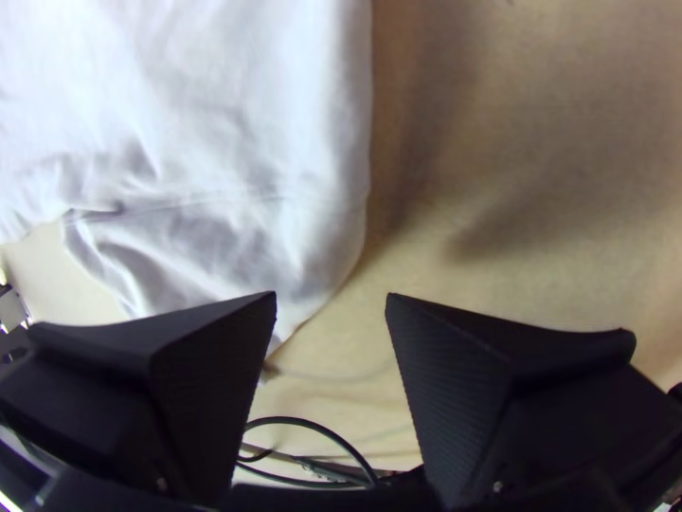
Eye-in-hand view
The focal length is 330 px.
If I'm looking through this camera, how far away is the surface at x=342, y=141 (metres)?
0.099 m.
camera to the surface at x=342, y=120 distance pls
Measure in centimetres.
9.8 cm.
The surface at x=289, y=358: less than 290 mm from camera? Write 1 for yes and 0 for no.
1
